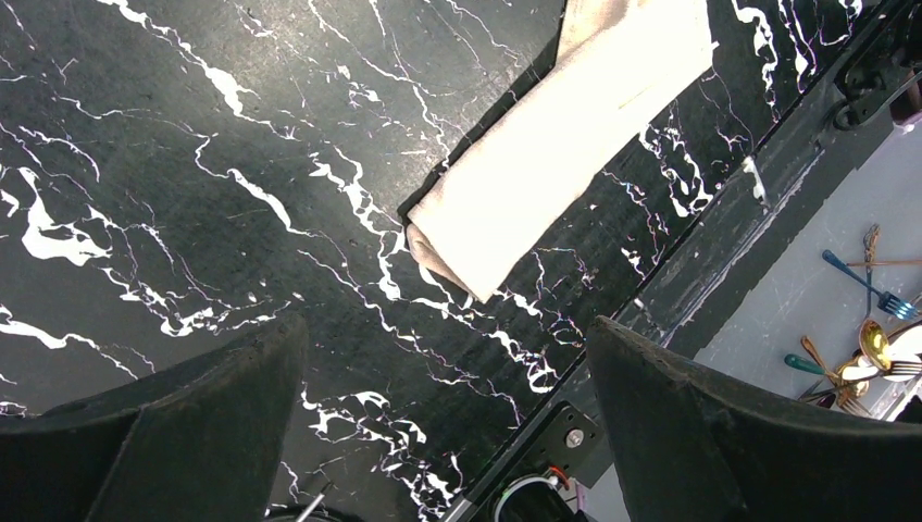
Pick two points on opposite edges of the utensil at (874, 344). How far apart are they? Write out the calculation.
Real size ≈ 6.8 cm
Opposite edges: (863, 322), (887, 369)
Size in the image = sqrt((887 - 863)^2 + (369 - 322)^2) = 53 px
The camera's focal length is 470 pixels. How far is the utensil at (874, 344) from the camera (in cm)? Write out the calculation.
Distance from the camera = focal length * real size / size in the image = 470 * 6.8 / 53 = 60.3 cm
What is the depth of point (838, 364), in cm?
60.5
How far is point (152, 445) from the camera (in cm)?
7.3
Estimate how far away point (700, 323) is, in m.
0.477
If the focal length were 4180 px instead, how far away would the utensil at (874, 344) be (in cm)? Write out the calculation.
Distance from the camera = focal length * real size / size in the image = 4180 * 6.8 / 53 = 536.3 cm
